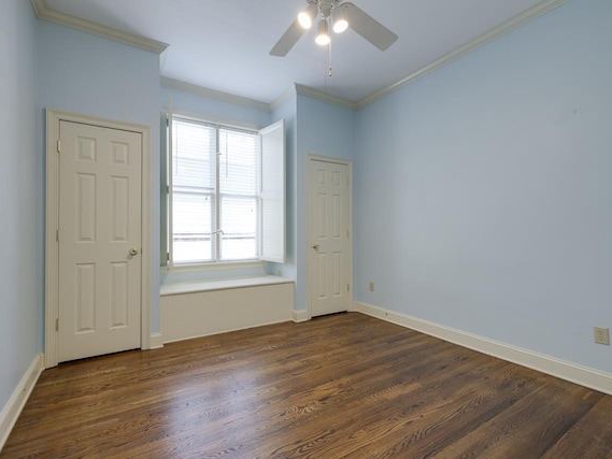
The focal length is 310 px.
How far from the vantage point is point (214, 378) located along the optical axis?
7.62ft

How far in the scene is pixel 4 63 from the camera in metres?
1.75

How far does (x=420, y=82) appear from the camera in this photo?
3408mm

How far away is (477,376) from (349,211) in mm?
2459

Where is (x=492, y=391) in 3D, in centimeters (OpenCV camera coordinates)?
(129, 112, 212)

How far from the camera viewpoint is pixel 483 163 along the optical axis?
282 centimetres

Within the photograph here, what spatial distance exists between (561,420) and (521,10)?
2957mm

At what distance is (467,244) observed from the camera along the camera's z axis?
2.95m

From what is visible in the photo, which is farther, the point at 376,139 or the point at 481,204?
the point at 376,139

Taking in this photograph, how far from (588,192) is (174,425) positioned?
3.14 m

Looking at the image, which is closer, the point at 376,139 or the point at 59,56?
the point at 59,56

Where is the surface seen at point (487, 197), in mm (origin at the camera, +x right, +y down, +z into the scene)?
(1650, -293, 2790)

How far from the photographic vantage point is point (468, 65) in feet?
9.67

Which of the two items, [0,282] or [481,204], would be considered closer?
[0,282]

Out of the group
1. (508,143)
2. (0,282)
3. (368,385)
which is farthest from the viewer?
(508,143)

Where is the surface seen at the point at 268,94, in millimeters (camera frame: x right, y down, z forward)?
(-482, -1741, 3944)

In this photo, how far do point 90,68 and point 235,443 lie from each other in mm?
3088

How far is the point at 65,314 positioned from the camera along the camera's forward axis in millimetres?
2536

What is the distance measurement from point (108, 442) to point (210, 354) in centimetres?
119

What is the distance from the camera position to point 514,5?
2408mm

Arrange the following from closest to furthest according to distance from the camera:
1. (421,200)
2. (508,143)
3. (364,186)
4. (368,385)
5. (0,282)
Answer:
(0,282) → (368,385) → (508,143) → (421,200) → (364,186)

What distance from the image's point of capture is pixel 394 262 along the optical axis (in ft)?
12.2

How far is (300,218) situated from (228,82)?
1.82m
